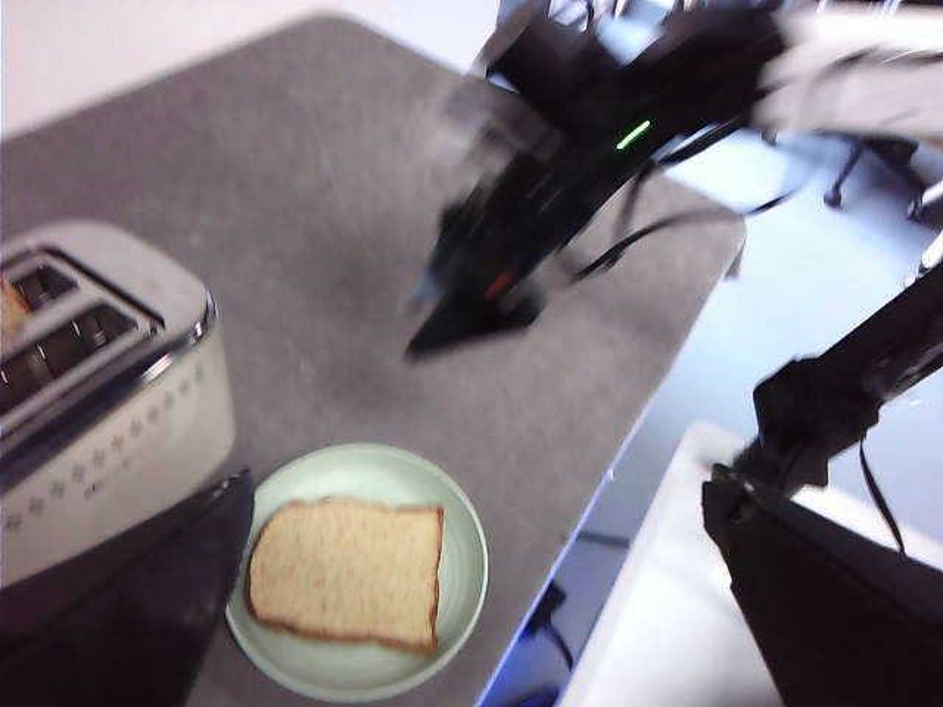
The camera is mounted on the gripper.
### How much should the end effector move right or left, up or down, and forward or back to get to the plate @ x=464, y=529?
left 1.5cm, down 26.2cm, forward 35.9cm

